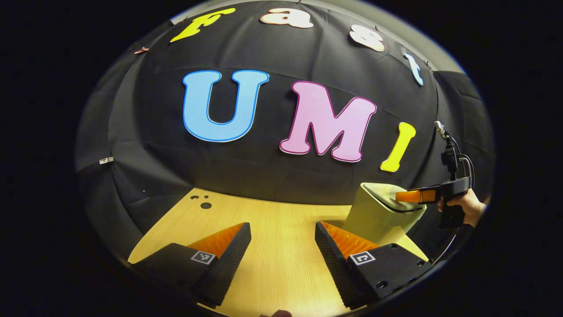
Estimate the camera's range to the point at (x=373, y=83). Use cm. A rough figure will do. 42 cm
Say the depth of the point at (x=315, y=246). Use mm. 404 mm
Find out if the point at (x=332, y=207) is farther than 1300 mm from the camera no
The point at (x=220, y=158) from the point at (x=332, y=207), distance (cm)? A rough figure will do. 61 cm
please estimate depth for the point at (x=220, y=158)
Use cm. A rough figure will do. 52 cm
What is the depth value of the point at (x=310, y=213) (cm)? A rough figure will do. 61 cm
